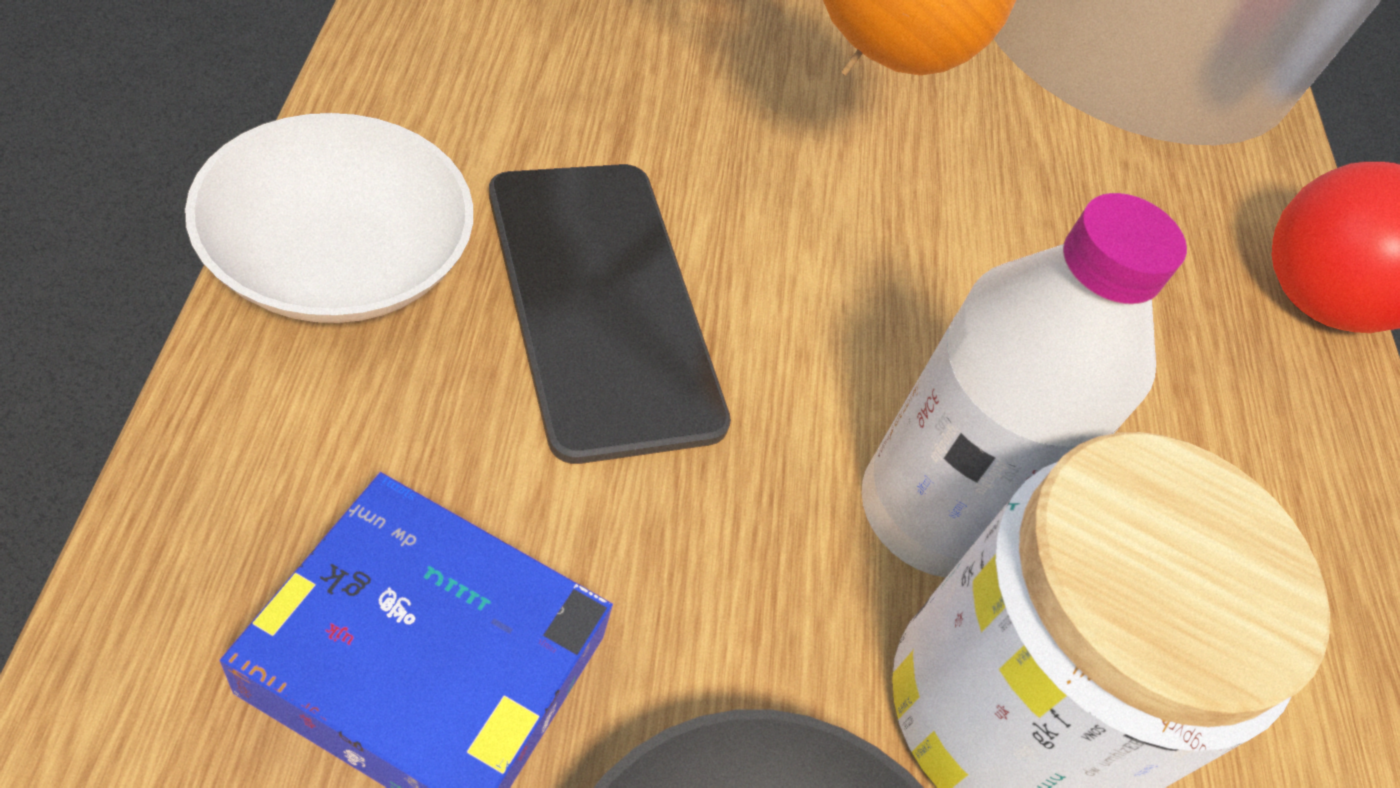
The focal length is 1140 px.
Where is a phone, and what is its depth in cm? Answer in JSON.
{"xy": [605, 314], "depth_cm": 44.9}
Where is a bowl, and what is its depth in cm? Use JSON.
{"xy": [329, 216], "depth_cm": 45.7}
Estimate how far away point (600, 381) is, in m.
0.430
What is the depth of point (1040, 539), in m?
0.297
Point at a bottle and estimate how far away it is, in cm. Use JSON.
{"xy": [1023, 380], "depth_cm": 33.2}
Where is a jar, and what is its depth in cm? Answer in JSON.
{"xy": [1113, 625], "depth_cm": 28.5}
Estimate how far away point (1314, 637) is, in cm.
29.4
